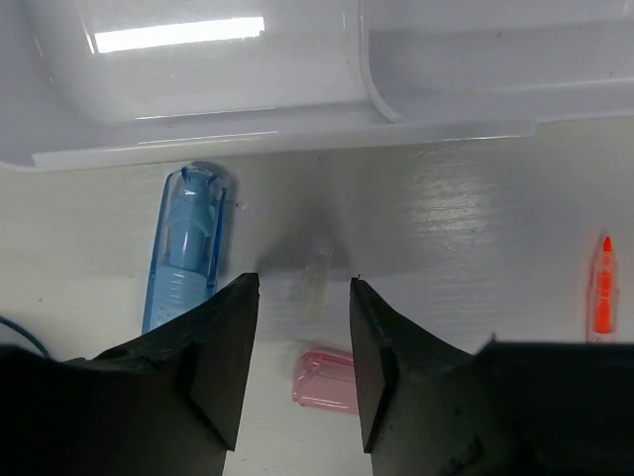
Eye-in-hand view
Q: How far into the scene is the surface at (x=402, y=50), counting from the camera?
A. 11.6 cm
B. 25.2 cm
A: A
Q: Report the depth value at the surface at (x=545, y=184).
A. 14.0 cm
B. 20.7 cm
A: A
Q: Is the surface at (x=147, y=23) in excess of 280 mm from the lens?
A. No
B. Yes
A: A
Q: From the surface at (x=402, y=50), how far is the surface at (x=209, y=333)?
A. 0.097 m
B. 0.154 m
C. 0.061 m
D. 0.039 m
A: A
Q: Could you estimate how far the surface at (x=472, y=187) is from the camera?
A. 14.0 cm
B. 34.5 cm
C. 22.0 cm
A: A
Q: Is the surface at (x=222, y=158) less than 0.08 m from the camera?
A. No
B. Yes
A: A
